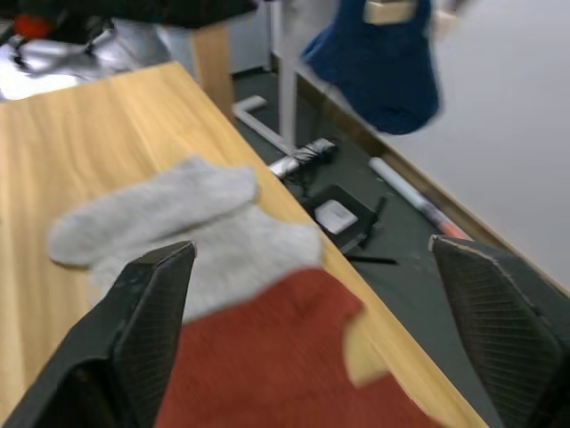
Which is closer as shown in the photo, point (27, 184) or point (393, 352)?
point (393, 352)

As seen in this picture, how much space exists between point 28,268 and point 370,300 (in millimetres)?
272

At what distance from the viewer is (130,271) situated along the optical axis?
7.6 cm

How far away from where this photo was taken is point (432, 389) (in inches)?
8.72

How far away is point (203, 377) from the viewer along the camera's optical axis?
212mm

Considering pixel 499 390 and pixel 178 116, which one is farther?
pixel 178 116

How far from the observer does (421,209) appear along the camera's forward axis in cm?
121.2

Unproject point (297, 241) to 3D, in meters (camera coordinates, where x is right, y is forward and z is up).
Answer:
(0.010, 0.283, -0.024)

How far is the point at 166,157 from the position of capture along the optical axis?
0.382 m

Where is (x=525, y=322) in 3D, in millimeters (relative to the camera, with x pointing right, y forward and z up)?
(45, 65, -21)

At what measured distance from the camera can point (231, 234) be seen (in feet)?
0.958

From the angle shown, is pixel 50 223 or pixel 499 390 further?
pixel 50 223

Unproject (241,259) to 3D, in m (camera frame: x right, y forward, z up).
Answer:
(-0.034, 0.271, -0.037)

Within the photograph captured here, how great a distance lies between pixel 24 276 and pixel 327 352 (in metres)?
0.240

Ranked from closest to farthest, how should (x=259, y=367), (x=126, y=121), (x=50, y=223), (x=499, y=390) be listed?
(x=499, y=390), (x=259, y=367), (x=50, y=223), (x=126, y=121)

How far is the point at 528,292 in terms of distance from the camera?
0.066 m

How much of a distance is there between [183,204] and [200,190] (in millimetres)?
23

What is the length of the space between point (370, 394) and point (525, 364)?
0.173 meters

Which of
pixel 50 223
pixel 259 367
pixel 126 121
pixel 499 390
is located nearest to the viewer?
pixel 499 390

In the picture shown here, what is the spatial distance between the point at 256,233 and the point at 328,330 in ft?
0.330

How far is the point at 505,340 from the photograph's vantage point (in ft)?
0.234

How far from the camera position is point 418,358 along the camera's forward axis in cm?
23.5

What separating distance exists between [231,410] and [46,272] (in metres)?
0.187
